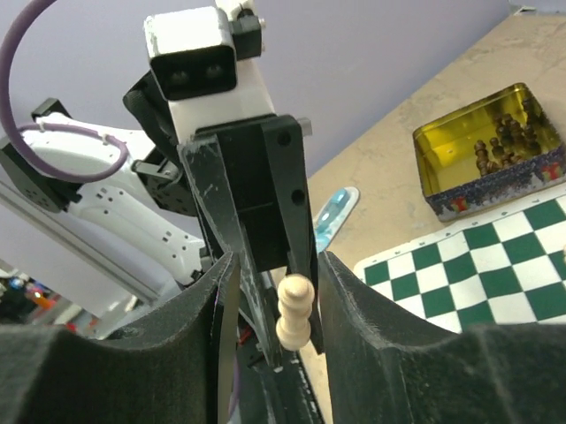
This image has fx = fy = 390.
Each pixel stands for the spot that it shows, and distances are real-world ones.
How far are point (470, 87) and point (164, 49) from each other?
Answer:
They're about 68.2 cm apart.
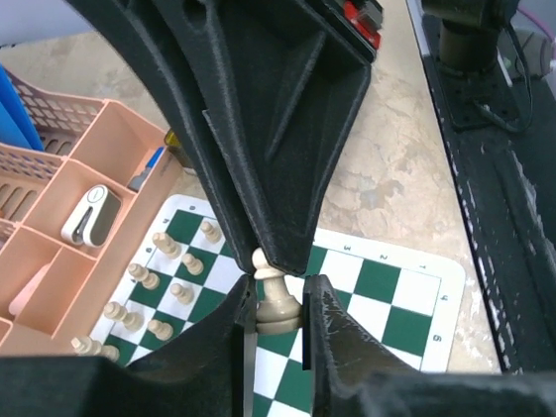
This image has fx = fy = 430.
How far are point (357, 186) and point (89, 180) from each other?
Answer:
They're about 28.6 cm apart.
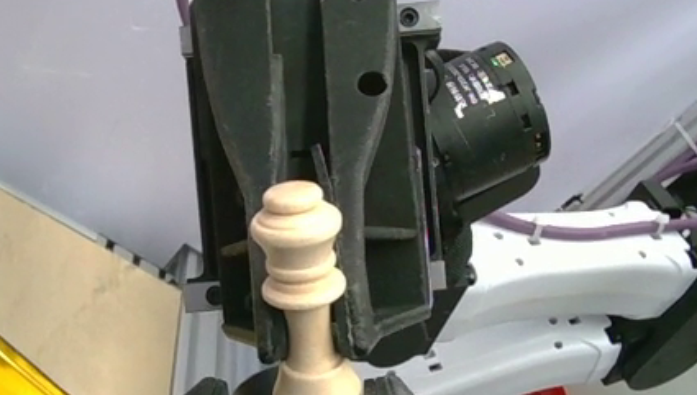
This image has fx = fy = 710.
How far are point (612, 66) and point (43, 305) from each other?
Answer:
They're about 53.9 cm apart.
